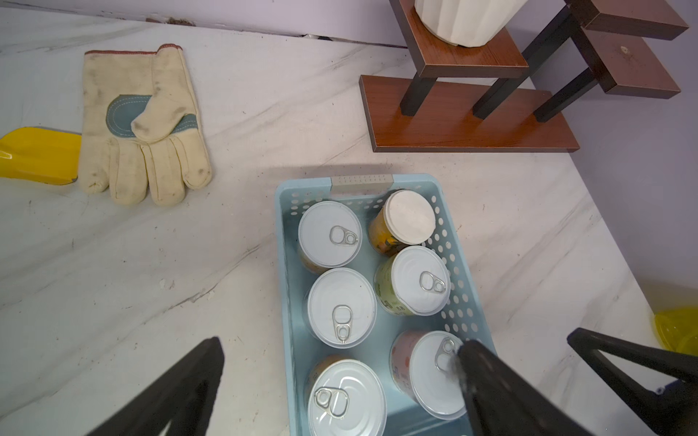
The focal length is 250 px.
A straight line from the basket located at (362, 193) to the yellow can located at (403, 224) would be 6.3cm long.
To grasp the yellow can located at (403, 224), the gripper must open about 6.2cm.
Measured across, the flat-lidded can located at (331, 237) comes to 7.6cm.
